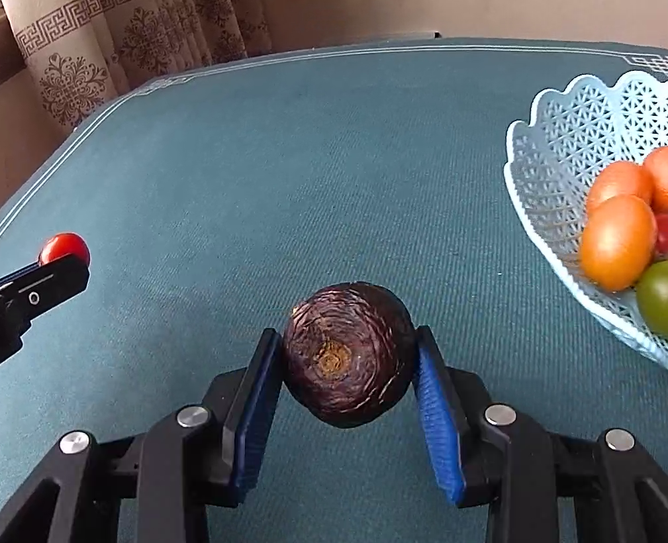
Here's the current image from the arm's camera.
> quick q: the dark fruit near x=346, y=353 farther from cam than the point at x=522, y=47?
No
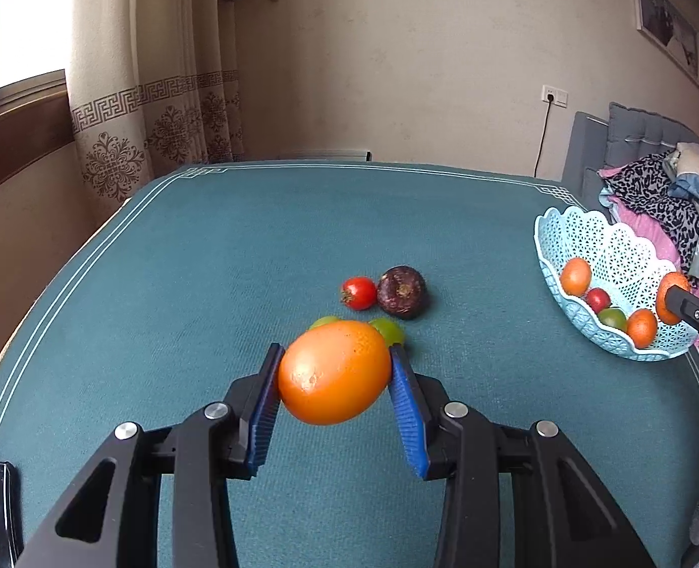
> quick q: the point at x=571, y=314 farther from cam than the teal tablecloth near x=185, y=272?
No
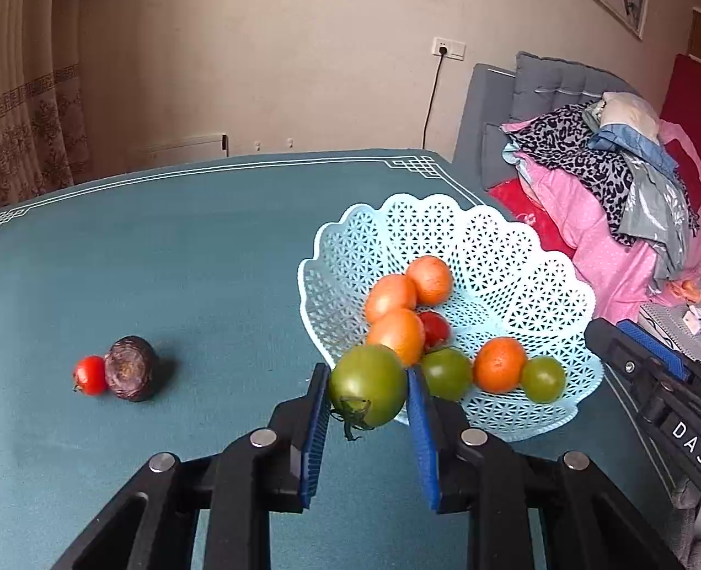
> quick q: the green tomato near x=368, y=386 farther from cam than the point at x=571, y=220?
No
